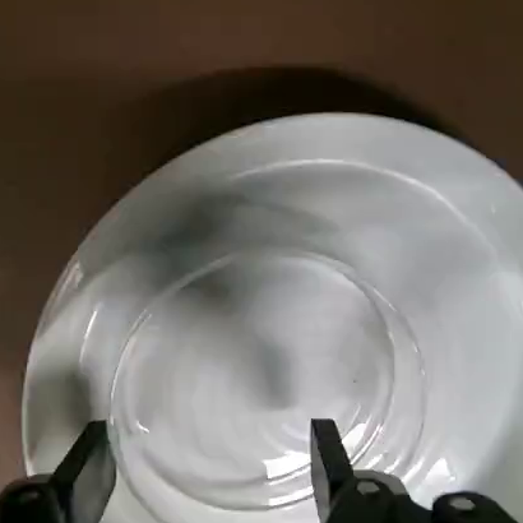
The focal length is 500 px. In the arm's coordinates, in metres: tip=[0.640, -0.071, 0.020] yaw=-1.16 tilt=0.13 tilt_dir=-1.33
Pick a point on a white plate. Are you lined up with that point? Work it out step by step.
White plate: pixel (454, 248)
Spot straight below the gripper: (213, 420)
Gap right in the image: about 0.084 m
Gap up in the image: about 0.057 m
Image right, in the arm's axes = (cos(yaw), sin(yaw)) = (cos(-1.16), sin(-1.16)) = (0.399, -0.917)
Image up, in the arm's axes = (-sin(yaw), cos(yaw)) = (0.917, 0.399)
Move = gap right * image right + gap up * image up = 0.084 * (0.399, -0.917) + 0.057 * (0.917, 0.399) = (0.086, -0.054) m
Goal = tip + move = (0.640, -0.071) + (0.086, -0.054) = (0.726, -0.125) m
Length of the move = sqrt(0.086^2 + (-0.054)^2) = 0.102 m
Lined up (within 0.02 m)? 0.102 >= 0.02, so no
